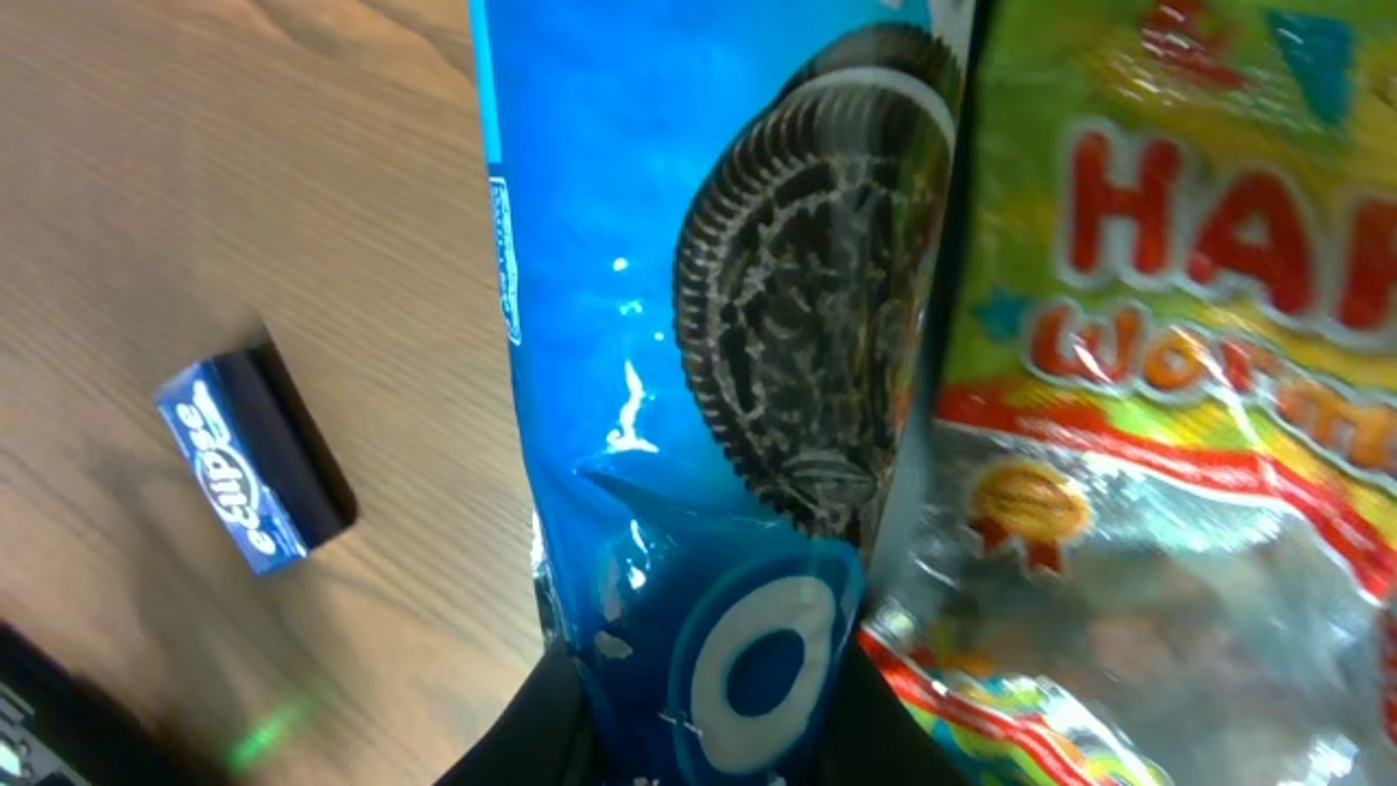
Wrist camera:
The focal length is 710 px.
[request] Please tell me how long the blue Eclipse gum box near <230, 405> is. Report lengths in millimeters.
[reply] 74 mm
